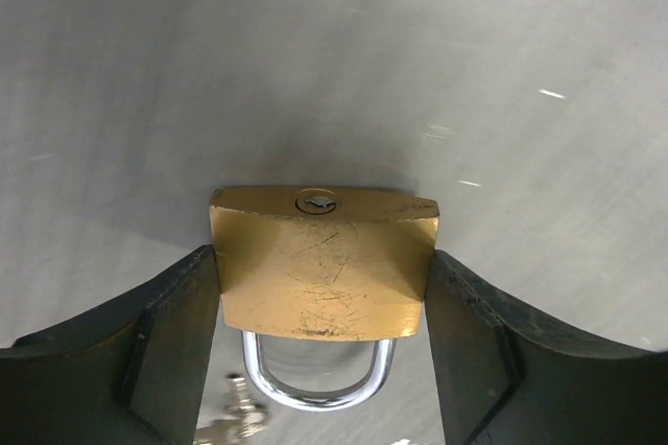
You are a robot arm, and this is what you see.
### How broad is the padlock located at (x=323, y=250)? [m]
Around 0.061 meters.

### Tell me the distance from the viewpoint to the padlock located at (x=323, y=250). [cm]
Around 12.5 centimeters.

